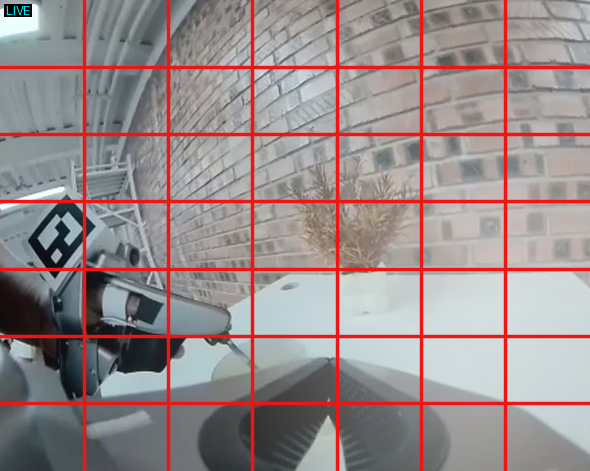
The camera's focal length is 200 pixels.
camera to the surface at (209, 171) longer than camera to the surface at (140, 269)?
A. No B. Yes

A

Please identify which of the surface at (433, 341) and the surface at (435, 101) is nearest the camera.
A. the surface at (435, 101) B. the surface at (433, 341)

B

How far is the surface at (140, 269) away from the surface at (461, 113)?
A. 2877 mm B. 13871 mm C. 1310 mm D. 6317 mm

A

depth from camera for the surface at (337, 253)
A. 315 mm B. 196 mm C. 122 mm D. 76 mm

A

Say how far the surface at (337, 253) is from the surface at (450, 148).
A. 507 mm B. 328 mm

B

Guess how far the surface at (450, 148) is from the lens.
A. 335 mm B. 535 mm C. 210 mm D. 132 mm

A

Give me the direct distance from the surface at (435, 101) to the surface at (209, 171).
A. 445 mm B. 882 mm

B

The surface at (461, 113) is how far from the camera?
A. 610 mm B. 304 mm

B

